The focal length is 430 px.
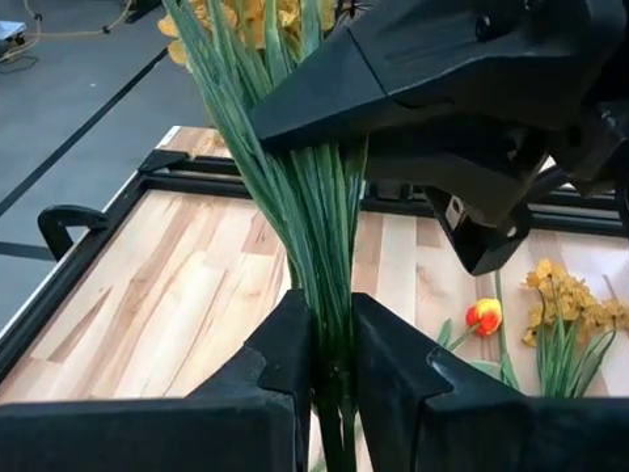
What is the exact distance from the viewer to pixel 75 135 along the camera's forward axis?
245.3 centimetres

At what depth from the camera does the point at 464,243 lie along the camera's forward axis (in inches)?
7.45

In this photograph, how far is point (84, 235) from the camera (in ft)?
1.807

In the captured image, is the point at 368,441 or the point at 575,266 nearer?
the point at 368,441

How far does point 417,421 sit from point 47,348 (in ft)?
1.612

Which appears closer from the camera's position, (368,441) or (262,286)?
(368,441)

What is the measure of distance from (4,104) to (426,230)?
326.9 cm

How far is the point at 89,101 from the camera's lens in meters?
2.764

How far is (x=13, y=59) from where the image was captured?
3270 millimetres

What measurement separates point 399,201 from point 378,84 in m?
0.512

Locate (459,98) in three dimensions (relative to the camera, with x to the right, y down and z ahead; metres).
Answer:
(0.034, -0.033, 0.103)

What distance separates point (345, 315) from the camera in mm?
103

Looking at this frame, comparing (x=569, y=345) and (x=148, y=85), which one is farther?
(x=148, y=85)

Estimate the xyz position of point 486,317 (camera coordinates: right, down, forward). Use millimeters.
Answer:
(177, 85, 447)

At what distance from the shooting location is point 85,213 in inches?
21.30

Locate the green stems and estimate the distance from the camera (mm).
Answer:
[319, 249], 107 mm

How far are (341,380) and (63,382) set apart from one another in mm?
420

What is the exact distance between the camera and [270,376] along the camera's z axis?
63mm
